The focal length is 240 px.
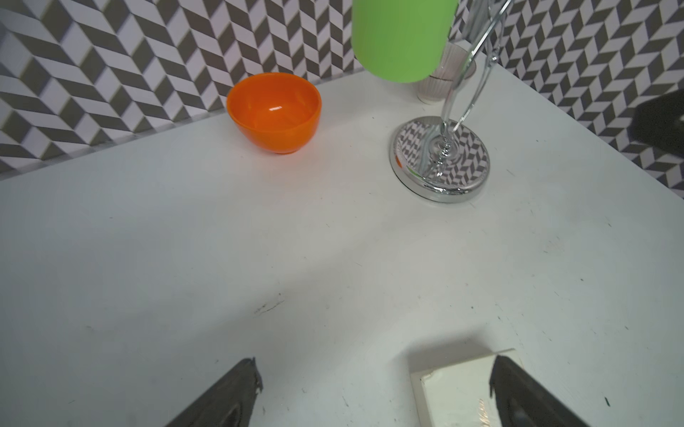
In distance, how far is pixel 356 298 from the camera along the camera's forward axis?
25.3 cm

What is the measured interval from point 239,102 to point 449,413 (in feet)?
1.42

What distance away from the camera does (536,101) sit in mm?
471

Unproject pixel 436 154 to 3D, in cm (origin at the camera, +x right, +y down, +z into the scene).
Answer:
(12.8, -8.8, 35.2)

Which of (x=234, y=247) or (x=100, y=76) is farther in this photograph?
(x=100, y=76)

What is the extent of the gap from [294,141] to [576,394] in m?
0.40

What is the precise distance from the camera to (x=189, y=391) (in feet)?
0.67

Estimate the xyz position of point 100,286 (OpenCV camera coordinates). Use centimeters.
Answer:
(-25.1, 6.4, 24.0)

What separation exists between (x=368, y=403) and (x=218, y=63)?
1.530ft

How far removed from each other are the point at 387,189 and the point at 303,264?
147mm

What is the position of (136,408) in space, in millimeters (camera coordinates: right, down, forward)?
(-175, 146, 196)

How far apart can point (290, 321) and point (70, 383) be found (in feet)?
0.60

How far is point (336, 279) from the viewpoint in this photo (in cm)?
26.0

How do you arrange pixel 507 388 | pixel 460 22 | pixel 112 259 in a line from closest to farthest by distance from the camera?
pixel 507 388, pixel 112 259, pixel 460 22

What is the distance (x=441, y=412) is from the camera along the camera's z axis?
210 millimetres

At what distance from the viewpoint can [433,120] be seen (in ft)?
1.26

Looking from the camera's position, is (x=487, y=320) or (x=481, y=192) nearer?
(x=487, y=320)

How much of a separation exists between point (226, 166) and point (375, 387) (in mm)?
304

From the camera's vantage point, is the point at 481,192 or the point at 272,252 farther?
the point at 481,192

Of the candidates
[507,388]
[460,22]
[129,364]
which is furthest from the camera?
[460,22]

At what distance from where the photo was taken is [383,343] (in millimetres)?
234

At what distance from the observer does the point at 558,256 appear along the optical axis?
300 millimetres

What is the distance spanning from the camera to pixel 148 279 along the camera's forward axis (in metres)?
0.25
